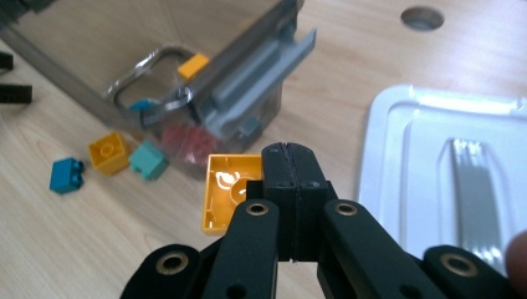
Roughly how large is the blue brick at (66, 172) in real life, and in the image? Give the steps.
True size ≈ 3.5 cm
Edges: (65, 192), (68, 157)
Size in the image = √((68 − 65)² + (192 − 157)²) = 35 px
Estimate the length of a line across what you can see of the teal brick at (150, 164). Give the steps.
True size ≈ 3.4 cm
Edges: (136, 150), (160, 173)
Size in the image = √((160 − 136)² + (173 − 150)²) = 33 px
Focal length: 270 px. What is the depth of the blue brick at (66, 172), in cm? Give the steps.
Depth = focal length × true size ÷ size in the image = 270 × 3.5 ÷ 35 = 27.0 cm
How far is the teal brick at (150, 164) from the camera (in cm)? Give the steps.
Depth = focal length × true size ÷ size in the image = 270 × 3.4 ÷ 33 = 27.8 cm
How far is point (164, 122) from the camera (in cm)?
13.8
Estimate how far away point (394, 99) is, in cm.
26.6
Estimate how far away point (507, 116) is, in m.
0.246
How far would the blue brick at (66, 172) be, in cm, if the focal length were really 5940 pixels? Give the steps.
Depth = focal length × true size ÷ size in the image = 5940 × 3.5 ÷ 35 = 594.0 cm
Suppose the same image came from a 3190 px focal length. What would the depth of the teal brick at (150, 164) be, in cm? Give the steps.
Depth = focal length × true size ÷ size in the image = 3190 × 3.4 ÷ 33 = 328.7 cm
